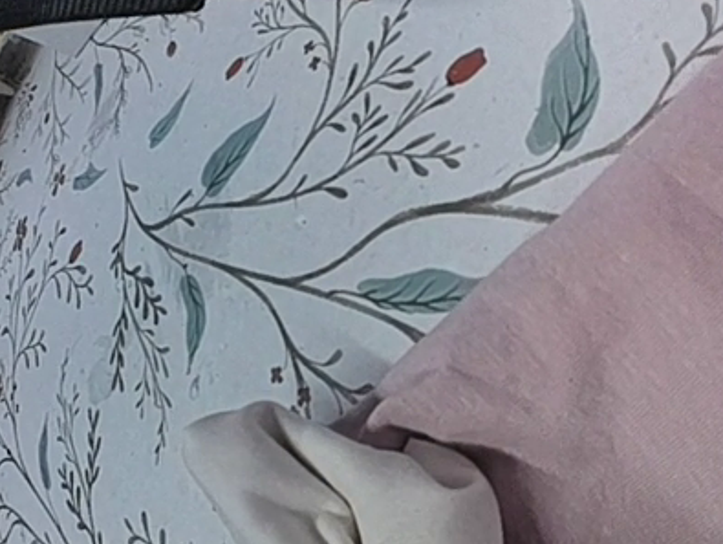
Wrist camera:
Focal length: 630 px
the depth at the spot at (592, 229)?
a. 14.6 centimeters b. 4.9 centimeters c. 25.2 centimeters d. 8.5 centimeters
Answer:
d.
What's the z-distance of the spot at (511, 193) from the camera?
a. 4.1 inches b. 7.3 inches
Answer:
a.
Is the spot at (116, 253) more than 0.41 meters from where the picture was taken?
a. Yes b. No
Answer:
b.
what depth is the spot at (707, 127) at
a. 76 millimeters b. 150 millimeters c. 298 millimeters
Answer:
a.
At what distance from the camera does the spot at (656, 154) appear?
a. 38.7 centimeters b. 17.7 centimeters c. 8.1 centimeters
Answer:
c.
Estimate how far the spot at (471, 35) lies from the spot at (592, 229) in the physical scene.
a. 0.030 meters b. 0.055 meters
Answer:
b.
